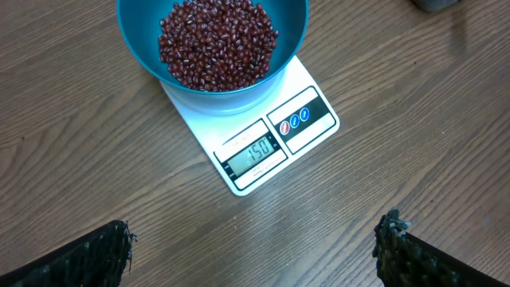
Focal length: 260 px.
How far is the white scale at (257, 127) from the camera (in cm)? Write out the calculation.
Actual span ≈ 14.9 cm
Edges: (199, 141), (306, 70)
Span in the image = √((306 − 199)² + (141 − 70)²) = 128 px
Depth = focal length × actual span / span in the image = 260 × 14.9 / 128 = 30.3 cm
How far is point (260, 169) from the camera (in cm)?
29.1
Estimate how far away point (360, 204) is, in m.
0.310
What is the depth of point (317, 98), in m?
0.305
